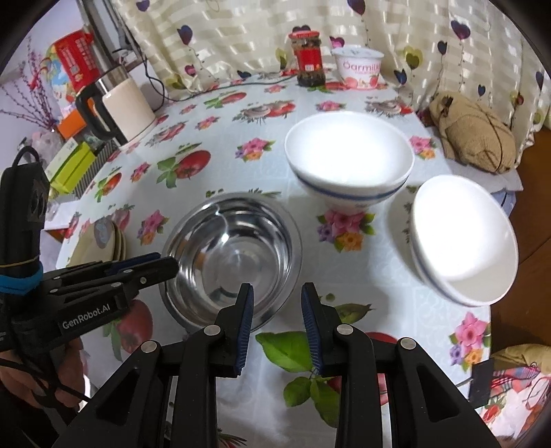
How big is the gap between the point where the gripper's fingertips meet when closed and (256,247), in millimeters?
80

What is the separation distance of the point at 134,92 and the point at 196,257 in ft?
1.720

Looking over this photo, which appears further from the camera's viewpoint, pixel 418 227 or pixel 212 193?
pixel 212 193

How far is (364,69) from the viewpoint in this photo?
30.2 cm

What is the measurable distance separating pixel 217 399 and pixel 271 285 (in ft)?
0.386

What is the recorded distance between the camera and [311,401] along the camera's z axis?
126 mm

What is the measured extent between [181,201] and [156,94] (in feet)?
1.817

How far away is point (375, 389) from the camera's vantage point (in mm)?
45

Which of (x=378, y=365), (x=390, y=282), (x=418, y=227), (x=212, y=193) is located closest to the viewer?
(x=378, y=365)

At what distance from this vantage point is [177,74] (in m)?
0.463

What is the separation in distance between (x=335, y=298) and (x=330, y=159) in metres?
0.131

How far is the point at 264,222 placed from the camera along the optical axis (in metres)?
0.186

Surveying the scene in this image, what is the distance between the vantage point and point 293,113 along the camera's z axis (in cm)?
32.6

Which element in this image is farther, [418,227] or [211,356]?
[418,227]

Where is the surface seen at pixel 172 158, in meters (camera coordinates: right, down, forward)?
(-0.186, -0.138, 0.336)

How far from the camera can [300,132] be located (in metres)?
0.179

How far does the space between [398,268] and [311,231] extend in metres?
0.090

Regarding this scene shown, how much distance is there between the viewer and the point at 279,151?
274 millimetres

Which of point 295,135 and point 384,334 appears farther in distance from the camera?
point 295,135

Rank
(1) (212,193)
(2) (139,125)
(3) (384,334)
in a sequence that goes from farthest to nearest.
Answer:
(2) (139,125)
(1) (212,193)
(3) (384,334)

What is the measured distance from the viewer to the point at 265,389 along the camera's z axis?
0.138m

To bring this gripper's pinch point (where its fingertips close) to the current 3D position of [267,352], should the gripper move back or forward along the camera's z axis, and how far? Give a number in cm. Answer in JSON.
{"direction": "forward", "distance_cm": 2.5}

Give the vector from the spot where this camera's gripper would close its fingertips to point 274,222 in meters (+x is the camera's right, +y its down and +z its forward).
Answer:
(-0.001, -0.046, 0.046)

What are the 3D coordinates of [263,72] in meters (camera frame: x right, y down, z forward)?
(-0.032, -0.462, 0.477)

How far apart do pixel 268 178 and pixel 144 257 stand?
166 millimetres

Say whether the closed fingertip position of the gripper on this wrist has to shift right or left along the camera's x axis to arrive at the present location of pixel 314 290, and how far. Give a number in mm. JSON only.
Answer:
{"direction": "right", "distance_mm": 20}

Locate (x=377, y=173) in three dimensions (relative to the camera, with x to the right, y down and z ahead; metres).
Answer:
(0.100, -0.059, 0.182)
